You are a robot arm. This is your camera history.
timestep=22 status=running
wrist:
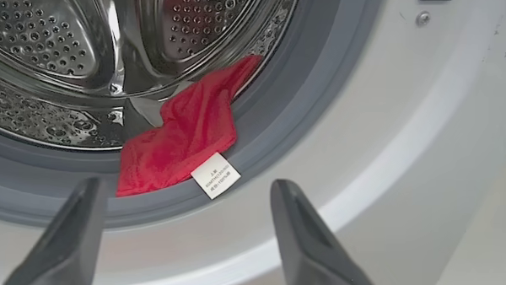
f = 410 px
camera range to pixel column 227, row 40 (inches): 24
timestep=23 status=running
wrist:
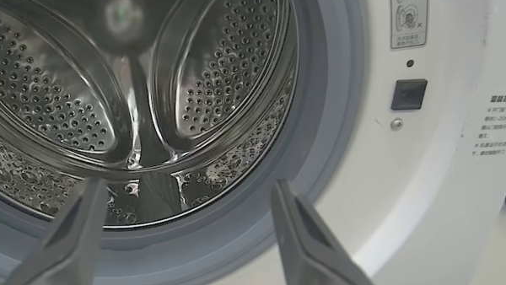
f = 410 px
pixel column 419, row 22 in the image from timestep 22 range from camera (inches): 10
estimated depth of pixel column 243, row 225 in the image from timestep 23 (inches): 13
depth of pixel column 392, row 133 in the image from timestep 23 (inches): 12
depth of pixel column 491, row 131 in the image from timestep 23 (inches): 12
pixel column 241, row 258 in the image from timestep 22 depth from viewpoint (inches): 14
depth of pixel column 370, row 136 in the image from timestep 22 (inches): 12
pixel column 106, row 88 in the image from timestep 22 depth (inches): 23
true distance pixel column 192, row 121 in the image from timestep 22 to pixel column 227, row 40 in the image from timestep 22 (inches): 13
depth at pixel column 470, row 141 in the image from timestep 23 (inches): 12
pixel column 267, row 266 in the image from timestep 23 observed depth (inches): 13
